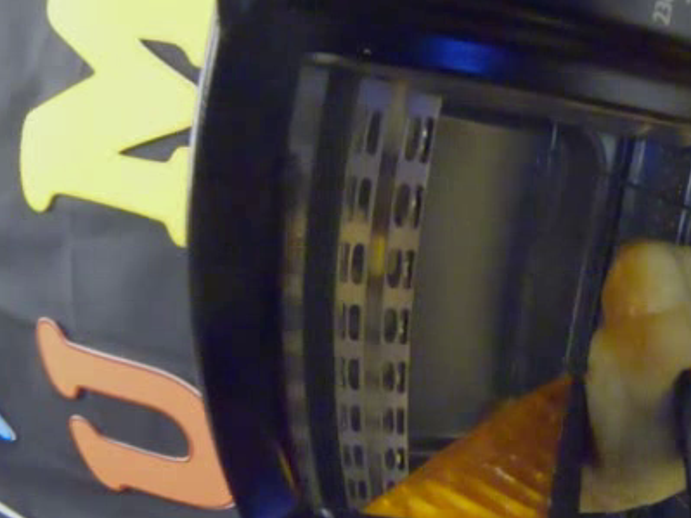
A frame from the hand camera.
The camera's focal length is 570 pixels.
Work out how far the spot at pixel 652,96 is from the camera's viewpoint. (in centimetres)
7.7
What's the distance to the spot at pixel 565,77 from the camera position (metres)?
0.076
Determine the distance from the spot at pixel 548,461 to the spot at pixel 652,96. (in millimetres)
84
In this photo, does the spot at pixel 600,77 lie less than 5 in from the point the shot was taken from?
yes
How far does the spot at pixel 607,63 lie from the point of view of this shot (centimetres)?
7.4
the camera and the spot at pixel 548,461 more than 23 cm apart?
no
